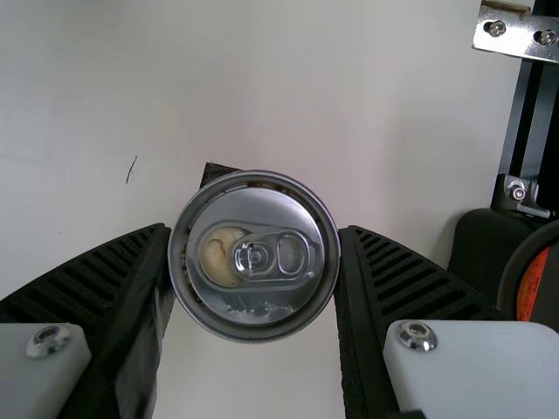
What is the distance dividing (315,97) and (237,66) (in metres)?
0.065

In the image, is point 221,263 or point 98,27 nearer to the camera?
point 221,263

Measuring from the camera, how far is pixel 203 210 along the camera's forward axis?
112 mm

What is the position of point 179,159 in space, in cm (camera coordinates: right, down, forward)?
(-7.7, -3.5, 26.3)

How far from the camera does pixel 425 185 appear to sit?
262 millimetres

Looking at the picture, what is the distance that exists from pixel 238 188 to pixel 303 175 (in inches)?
6.05

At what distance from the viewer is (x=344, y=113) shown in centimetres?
26.2

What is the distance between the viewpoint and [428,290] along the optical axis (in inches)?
3.42

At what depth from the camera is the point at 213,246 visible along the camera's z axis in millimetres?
111

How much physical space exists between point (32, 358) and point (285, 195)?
76 millimetres

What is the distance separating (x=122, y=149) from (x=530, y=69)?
323 millimetres

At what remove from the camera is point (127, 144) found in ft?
0.863

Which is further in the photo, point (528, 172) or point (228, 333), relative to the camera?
point (528, 172)

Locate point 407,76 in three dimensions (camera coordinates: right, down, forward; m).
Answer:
(0.099, -0.099, 0.261)

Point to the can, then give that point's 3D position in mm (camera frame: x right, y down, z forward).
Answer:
(254, 255), at (-8, 17, 110)

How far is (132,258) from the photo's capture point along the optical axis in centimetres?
10.4

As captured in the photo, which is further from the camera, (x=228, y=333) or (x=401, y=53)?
(x=401, y=53)

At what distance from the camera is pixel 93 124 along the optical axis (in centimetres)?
26.3
